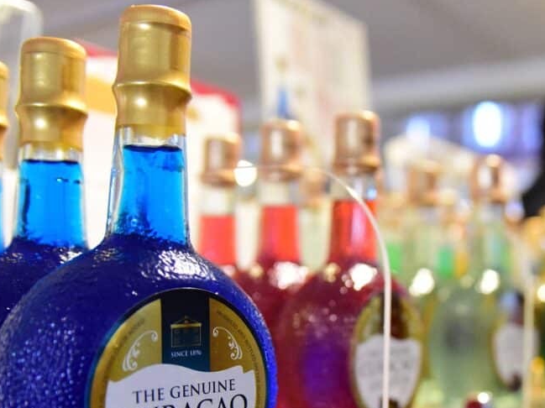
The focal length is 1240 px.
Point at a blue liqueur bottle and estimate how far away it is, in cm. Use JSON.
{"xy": [136, 341], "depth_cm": 49.6}
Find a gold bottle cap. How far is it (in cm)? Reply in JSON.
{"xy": [153, 70], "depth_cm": 49.0}
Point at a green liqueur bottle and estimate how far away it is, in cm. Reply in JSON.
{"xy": [481, 306], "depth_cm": 92.7}
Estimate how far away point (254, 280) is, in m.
0.747
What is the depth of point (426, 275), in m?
0.946
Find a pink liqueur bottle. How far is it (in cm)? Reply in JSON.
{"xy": [348, 317], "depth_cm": 68.8}
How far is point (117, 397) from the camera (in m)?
0.490
